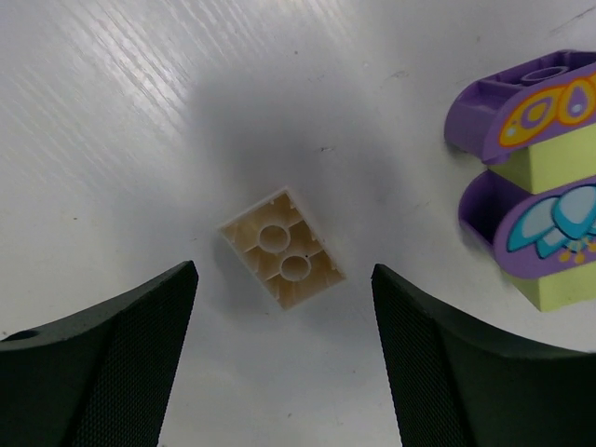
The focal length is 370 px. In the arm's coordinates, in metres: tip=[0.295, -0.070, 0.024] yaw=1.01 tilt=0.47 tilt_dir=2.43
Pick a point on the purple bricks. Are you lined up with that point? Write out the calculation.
Purple bricks: at (477, 116)
Going straight down, the gripper lands at: (282, 269)
Offset right in the image: about 0.066 m
Offset up in the image: about 0.062 m
Image right, in the arm's axes = (cos(yaw), sin(yaw)) = (cos(1.01), sin(1.01)) = (0.532, 0.847)
Image up, in the arm's axes = (-sin(yaw), cos(yaw)) = (-0.847, 0.532)
Move = offset right * image right + offset up * image up = 0.066 * (0.532, 0.847) + 0.062 * (-0.847, 0.532) = (-0.017, 0.089) m
Goal = tip + move = (0.295, -0.070) + (-0.017, 0.089) = (0.278, 0.019) m
Distance to move = sqrt((-0.017)^2 + 0.089^2) = 0.091 m
Lined up (within 0.02 m)? 0.091 >= 0.02, so no
